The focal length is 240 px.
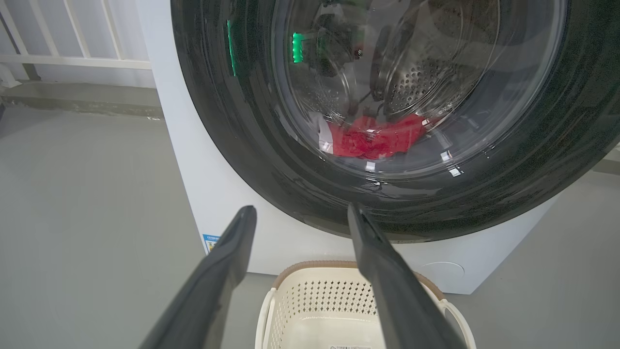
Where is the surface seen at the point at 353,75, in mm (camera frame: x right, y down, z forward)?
(54, -117, 298)

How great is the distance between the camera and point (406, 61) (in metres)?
0.286

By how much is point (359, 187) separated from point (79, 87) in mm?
1348

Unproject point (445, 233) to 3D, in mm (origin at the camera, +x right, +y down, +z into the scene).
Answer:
(185, 88, 324)

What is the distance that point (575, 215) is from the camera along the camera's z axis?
29.25 inches

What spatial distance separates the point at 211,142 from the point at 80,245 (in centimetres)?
50.2

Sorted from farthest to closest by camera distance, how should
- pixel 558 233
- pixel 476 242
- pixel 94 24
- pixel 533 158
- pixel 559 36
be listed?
pixel 94 24 → pixel 558 233 → pixel 476 242 → pixel 533 158 → pixel 559 36

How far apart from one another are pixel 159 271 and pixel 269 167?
0.396 m

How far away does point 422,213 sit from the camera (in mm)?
317

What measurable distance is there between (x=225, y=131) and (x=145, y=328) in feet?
1.305

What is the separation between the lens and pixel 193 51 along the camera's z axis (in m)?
0.221

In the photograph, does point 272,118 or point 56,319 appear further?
point 56,319

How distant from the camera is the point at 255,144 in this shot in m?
0.280

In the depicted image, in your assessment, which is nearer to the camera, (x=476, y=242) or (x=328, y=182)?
(x=328, y=182)

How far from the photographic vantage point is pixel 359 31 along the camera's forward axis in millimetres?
266

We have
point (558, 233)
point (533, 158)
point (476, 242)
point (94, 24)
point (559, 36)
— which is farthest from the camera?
point (94, 24)

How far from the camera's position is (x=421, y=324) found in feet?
0.179

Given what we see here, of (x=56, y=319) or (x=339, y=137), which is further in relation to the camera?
(x=56, y=319)

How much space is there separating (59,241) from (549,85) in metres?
0.908

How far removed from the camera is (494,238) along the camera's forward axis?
1.257ft

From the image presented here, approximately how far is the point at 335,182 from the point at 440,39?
8.20 inches

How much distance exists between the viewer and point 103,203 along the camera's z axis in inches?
24.51

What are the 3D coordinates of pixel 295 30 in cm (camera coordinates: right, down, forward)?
(-1.5, -14.9, 25.4)
